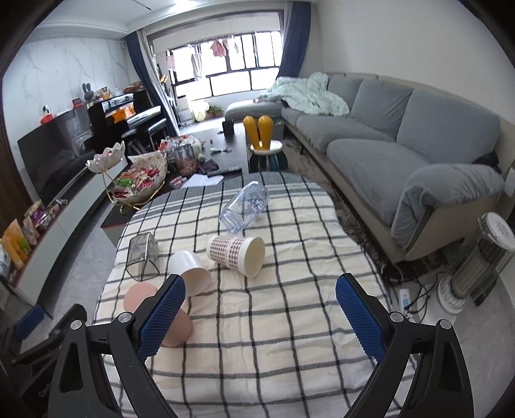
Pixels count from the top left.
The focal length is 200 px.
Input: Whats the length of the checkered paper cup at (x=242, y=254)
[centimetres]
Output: It measures roughly 10.3 centimetres.
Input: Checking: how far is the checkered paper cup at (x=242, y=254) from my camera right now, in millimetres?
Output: It's about 309 millimetres away.
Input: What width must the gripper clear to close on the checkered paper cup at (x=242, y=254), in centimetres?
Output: The checkered paper cup at (x=242, y=254): about 5.6 centimetres.
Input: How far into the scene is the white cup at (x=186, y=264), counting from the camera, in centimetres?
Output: Looks like 29.9 centimetres.
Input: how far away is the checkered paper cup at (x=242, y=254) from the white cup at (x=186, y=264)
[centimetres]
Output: Straight line: 9.2 centimetres.
